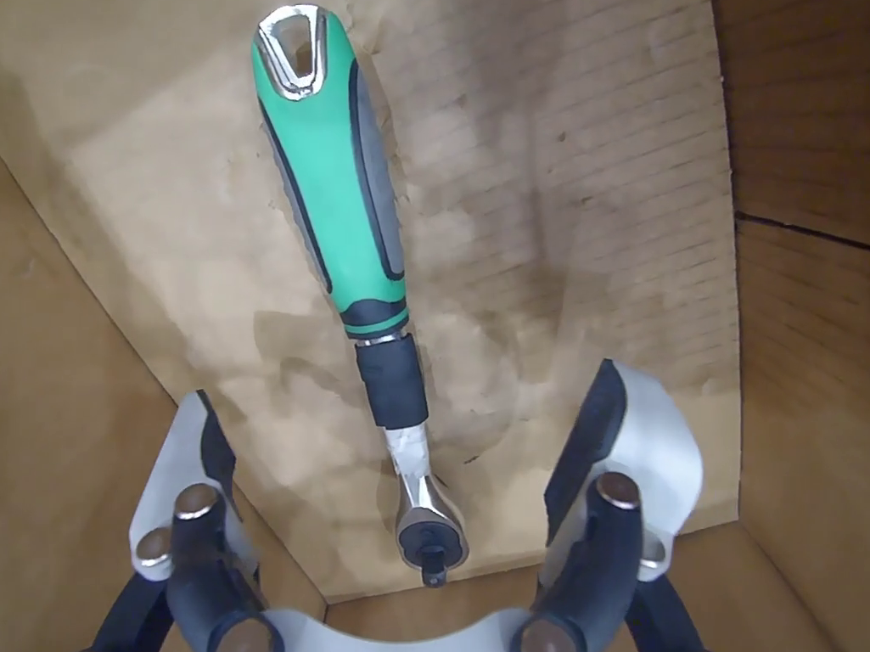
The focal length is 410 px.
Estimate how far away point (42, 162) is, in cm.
13.3
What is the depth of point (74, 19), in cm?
11.2
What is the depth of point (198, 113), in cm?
12.3
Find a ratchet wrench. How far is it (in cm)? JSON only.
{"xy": [345, 245], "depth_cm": 11.9}
